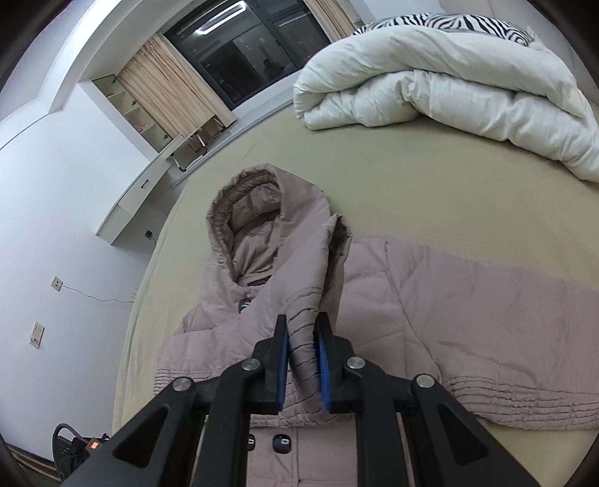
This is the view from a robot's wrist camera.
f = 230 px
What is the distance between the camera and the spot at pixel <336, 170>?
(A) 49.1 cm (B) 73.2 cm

A

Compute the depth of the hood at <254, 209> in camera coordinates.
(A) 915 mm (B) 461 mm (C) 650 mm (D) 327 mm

B

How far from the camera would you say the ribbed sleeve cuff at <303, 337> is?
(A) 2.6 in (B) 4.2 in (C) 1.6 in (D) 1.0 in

B

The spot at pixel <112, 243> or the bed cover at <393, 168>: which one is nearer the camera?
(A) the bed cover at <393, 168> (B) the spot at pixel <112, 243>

A

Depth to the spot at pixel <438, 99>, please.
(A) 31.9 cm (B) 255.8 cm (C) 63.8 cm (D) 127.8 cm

A

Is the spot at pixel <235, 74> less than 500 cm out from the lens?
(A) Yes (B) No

A

